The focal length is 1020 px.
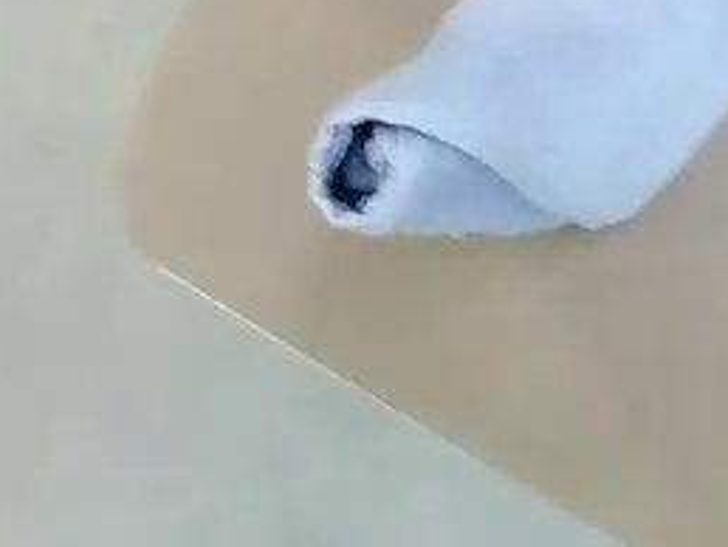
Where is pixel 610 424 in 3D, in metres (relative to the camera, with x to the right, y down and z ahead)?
(0.111, 0.068, 0.448)

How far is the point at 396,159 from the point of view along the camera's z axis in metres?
0.257

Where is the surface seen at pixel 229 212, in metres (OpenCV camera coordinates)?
(-0.063, -0.029, 0.475)

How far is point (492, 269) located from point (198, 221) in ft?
0.459

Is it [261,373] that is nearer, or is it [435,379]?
[435,379]

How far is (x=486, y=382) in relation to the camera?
1.506 ft

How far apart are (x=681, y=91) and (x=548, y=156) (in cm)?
7.4

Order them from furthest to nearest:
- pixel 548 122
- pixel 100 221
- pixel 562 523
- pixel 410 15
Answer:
pixel 100 221 > pixel 562 523 > pixel 410 15 > pixel 548 122

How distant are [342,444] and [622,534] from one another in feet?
3.228

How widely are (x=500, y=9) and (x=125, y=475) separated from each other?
1.340m

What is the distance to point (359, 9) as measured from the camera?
1.452ft

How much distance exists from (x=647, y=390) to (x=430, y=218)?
20.3 cm

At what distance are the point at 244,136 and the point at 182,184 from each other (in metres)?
0.039

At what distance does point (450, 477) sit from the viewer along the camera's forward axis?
1390 millimetres

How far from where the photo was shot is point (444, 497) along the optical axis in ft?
4.588

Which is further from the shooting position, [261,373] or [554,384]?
[261,373]

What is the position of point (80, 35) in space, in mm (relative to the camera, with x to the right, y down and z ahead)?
(-414, -343, 1419)

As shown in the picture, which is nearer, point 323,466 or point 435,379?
point 435,379

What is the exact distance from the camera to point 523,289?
1.465 feet

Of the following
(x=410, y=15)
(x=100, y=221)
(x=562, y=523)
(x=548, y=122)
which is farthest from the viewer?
(x=100, y=221)

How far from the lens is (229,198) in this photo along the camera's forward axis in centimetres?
47.4

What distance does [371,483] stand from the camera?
4.663 ft

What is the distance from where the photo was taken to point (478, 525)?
139.2 cm
